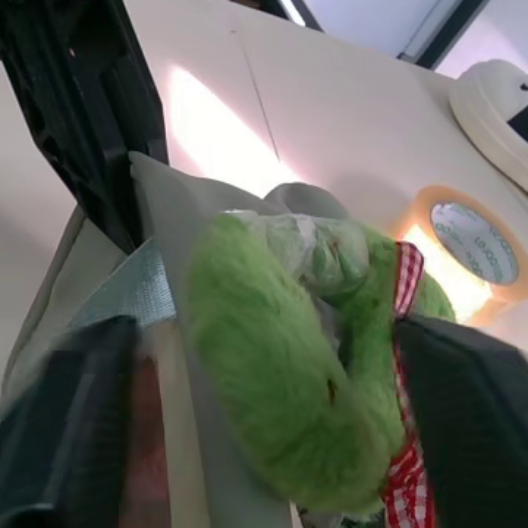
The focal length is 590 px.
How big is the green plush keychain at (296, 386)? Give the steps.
Real size ≈ 5.0 cm
Edges: (289, 214), (301, 505)
Size in the image = √((301 − 289)² + (505 − 214)²) = 291 px
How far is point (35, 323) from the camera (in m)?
0.199
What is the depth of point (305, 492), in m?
0.085
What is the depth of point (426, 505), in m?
0.091
